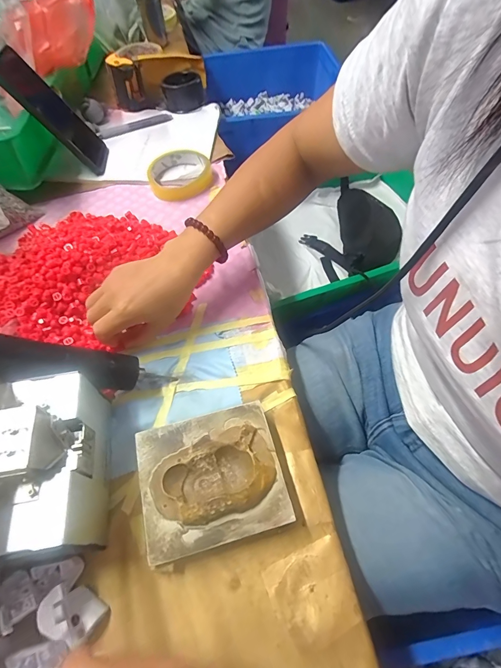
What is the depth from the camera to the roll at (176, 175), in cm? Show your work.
Opposite edges: (147, 175), (214, 175)
Real span across the view ≈ 10.0 cm
Span in the image = 214 − 147 = 67 px
Focal length ≈ 350 px
Distance = focal length × real span / span in the image = 350 × 10.0 / 67 = 52.2 cm
